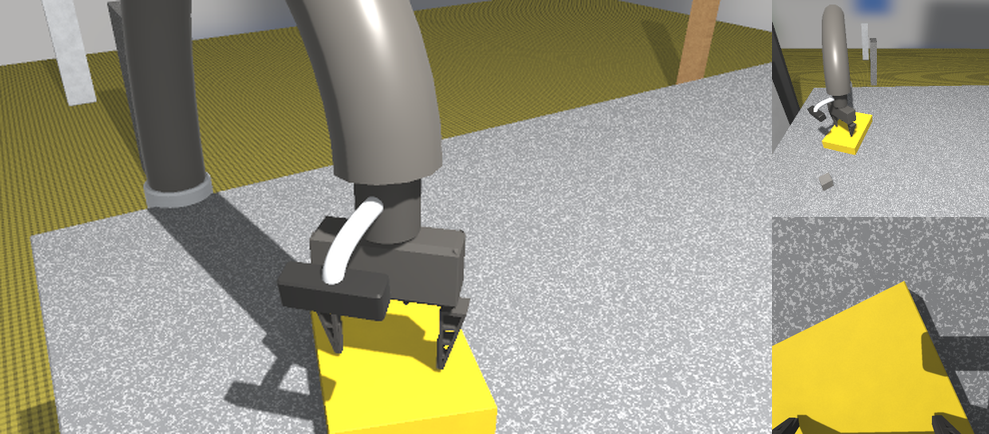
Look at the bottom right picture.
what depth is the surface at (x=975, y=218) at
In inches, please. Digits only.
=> 5.3
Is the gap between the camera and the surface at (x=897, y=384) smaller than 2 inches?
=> no
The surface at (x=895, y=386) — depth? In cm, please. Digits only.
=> 11.9
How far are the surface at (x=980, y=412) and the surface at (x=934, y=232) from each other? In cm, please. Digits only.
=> 14.7
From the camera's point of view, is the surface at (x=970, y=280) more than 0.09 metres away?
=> yes
